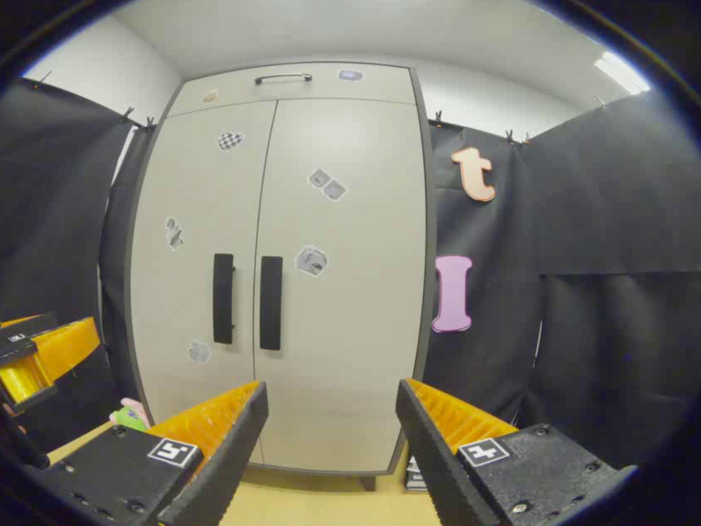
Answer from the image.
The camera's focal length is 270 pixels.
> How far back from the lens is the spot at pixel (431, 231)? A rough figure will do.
15 inches
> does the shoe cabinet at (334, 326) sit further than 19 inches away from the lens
No
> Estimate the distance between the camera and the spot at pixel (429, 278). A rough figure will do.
15 inches
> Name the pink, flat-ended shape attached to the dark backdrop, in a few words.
A letter I
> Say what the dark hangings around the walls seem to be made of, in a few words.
Black fabric
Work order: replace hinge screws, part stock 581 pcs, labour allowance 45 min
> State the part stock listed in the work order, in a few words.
581 pcs
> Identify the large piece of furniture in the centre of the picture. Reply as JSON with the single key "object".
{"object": "cabinet"}
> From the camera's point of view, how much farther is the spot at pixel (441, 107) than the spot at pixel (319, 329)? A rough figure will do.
25 inches
